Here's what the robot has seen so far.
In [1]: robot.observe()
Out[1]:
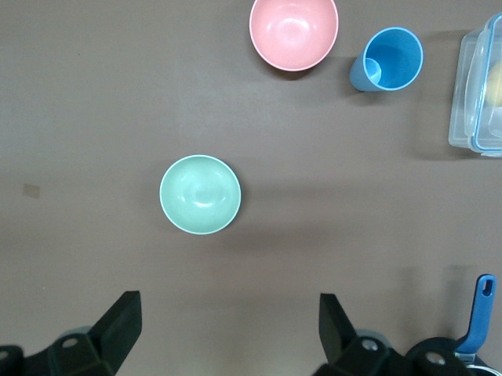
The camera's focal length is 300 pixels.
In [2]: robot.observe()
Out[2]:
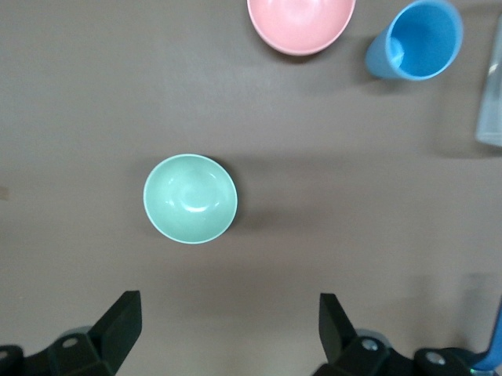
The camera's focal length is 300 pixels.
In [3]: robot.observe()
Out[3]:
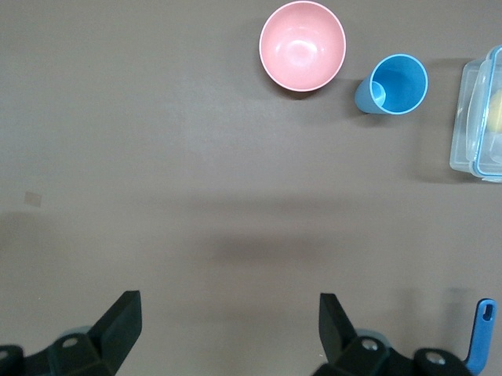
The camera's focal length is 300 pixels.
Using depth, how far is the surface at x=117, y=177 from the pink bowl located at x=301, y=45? 0.40 metres
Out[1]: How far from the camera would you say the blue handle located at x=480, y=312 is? 0.50 metres
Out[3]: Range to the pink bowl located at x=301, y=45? 0.50 metres
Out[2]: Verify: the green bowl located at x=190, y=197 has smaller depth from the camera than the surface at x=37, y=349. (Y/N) Y
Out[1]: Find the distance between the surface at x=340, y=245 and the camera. 0.57 metres
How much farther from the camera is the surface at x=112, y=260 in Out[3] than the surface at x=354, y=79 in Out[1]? 0.08 metres
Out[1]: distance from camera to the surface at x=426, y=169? 0.55 metres
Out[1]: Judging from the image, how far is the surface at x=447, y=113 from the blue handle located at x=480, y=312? 0.34 metres
